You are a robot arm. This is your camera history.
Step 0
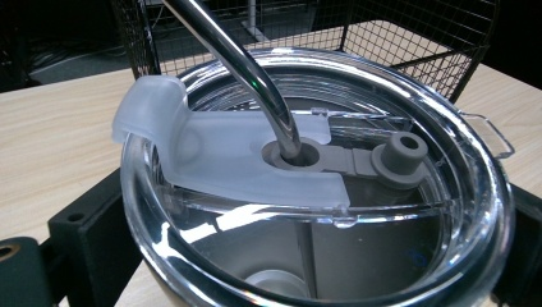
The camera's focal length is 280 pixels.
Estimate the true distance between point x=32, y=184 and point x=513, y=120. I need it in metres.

Point x=513, y=120 lies at a distance from point x=32, y=184 of about 0.541 m.

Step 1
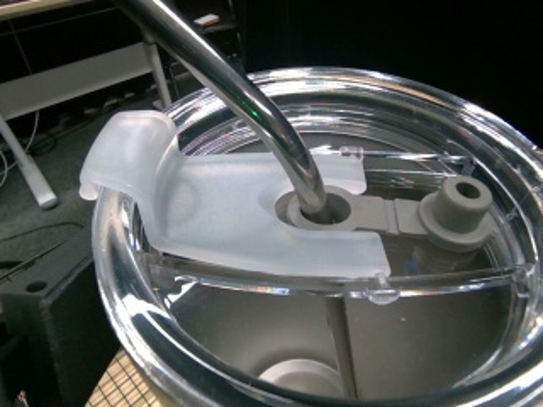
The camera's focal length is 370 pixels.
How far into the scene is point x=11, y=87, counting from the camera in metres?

The estimated depth of point x=11, y=87 from the camera is 1.660 m.

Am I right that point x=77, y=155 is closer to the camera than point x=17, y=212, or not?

no

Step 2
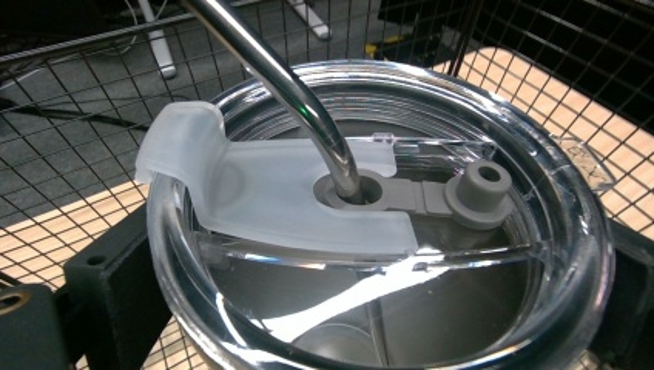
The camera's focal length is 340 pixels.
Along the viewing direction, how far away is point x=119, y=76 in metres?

By my estimate, point x=119, y=76 is 1.436 m from the camera.

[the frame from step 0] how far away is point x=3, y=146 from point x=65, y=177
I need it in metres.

distance from point x=65, y=177 to point x=3, y=146 is roughly 0.091 m

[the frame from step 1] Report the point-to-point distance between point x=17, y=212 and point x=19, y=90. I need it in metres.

A string stretched from point x=17, y=212 to point x=19, y=90 would measure 0.559 m.

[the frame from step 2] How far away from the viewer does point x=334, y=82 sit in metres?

From where the picture was taken, point x=334, y=82 is about 0.132 m away.

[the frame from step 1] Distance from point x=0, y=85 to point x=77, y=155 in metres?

The vector from point x=77, y=155 to point x=0, y=85 has a length of 0.411 m.

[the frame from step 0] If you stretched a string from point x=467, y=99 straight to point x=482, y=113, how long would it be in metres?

As the crow flies, point x=467, y=99 to point x=482, y=113 is 0.032 m.

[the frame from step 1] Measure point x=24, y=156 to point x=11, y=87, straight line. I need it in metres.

The Euclidean distance from point x=24, y=156 to point x=11, y=87 measures 0.305 m.

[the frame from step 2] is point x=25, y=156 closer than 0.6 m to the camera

no

